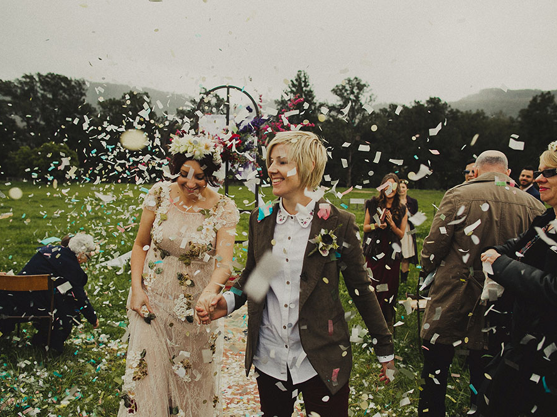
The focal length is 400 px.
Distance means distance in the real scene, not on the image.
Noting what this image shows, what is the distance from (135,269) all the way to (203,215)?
0.68 metres

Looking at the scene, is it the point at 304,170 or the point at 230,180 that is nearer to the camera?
the point at 304,170

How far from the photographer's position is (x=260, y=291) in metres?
2.35

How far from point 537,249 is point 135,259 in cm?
280

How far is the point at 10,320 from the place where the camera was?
4.83 metres

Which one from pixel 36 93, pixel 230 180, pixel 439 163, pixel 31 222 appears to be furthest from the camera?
pixel 36 93

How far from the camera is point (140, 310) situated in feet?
9.55

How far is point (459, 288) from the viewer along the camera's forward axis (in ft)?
10.8

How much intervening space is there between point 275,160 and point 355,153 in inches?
1556

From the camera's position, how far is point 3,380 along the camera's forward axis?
405 cm

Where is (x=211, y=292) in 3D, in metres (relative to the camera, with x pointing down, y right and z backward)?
(0.55, -0.43, -2.56)

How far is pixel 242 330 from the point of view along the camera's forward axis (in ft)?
18.7

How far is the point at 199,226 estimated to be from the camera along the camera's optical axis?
3.16 metres

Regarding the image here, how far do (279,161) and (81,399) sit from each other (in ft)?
10.9

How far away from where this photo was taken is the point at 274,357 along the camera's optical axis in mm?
2258

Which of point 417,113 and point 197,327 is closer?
point 197,327

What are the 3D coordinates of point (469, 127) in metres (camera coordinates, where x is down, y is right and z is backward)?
(-8.21, 19.34, -40.49)

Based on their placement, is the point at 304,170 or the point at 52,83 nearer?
the point at 304,170

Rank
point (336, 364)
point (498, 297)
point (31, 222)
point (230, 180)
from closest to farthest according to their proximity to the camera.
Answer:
point (336, 364)
point (498, 297)
point (230, 180)
point (31, 222)

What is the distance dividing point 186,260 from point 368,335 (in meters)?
3.49

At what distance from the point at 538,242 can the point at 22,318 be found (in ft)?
17.5

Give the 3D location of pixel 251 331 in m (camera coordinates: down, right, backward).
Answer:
(0.73, -0.16, -2.33)

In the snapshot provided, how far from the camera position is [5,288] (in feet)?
15.3
